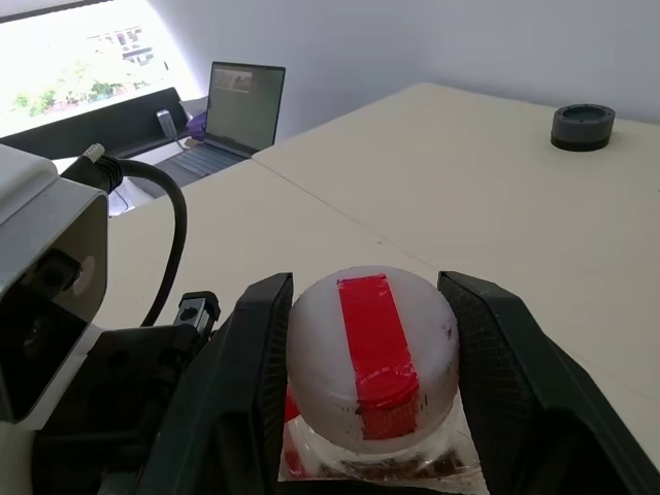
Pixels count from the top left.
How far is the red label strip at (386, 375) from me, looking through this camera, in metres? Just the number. 0.074
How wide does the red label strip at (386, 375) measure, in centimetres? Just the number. 1.1
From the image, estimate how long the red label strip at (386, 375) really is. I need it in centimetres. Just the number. 3.3
